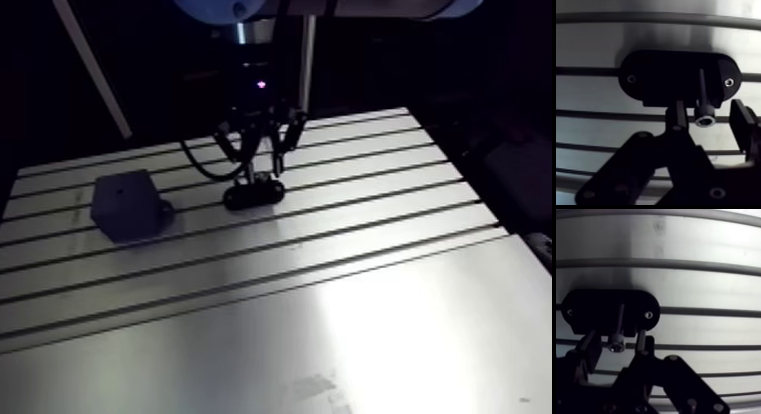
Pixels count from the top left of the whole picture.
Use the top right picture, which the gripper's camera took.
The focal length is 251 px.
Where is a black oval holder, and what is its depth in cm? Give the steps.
Pixel: (656, 77)
Opposite edges: (618, 77), (742, 80)
Size in pixels = √((742 - 618)² + (80 - 77)²) = 124 px
Real size ≈ 10.5 cm
Depth = focal length · real size / size in pixels = 251 · 10.5 / 124 = 21.3 cm
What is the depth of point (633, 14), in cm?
19.2
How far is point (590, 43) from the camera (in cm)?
20.0
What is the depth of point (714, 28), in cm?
19.2
